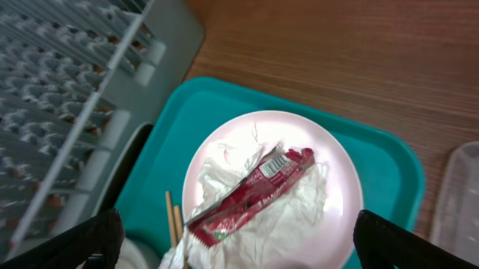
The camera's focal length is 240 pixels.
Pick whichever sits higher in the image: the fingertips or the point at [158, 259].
In the image, the fingertips appear higher than the point at [158, 259].
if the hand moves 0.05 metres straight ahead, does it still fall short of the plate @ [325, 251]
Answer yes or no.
yes
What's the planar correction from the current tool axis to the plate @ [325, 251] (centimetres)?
Move 8.4 centimetres to the right and 12.8 centimetres down.
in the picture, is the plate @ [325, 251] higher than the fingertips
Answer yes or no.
No.
